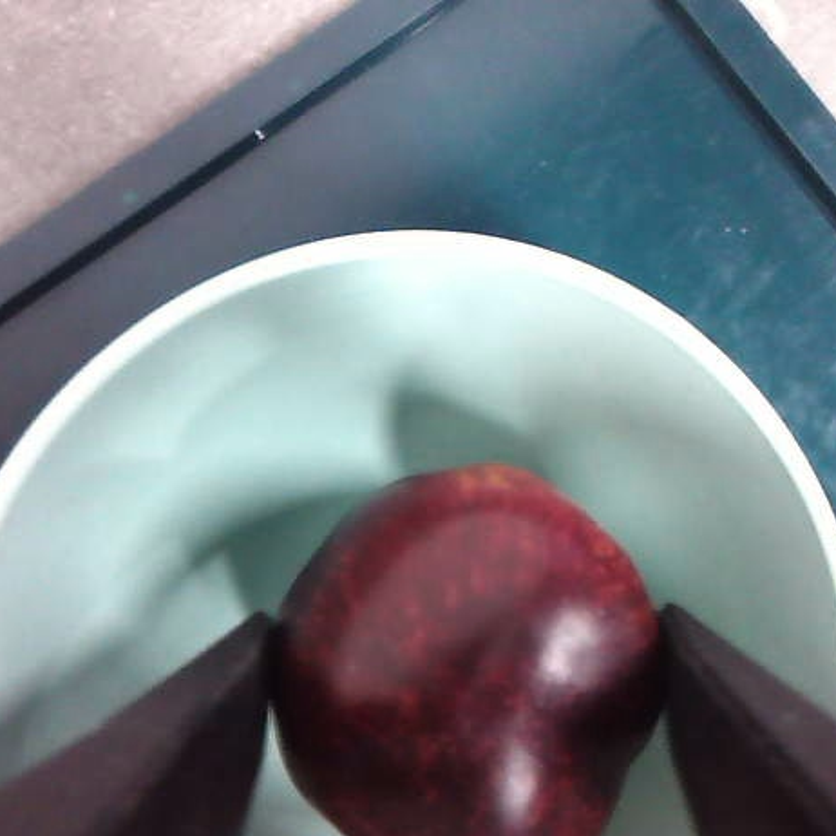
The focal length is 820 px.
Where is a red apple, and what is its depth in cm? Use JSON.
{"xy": [469, 650], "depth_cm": 9.7}
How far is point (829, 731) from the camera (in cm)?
8.5
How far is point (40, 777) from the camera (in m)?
0.079
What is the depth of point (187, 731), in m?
0.090
